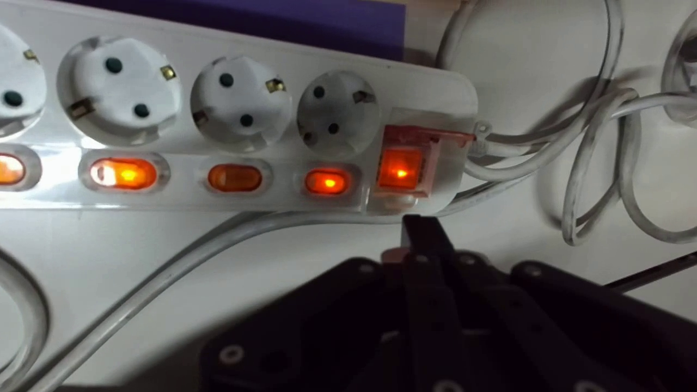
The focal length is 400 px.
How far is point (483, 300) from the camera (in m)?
0.10
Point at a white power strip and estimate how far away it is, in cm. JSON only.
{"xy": [182, 97], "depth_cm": 15.2}
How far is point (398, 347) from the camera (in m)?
0.09
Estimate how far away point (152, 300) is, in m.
0.20
